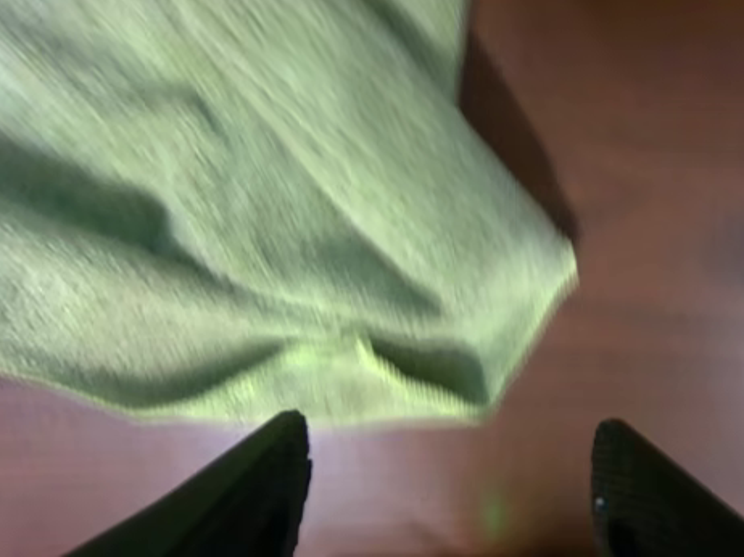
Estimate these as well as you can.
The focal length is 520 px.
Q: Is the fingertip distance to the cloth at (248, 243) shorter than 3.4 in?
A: no
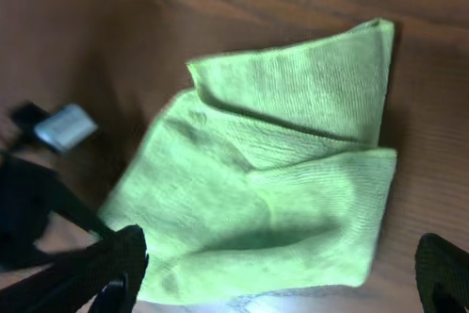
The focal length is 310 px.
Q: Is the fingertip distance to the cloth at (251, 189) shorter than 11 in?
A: yes
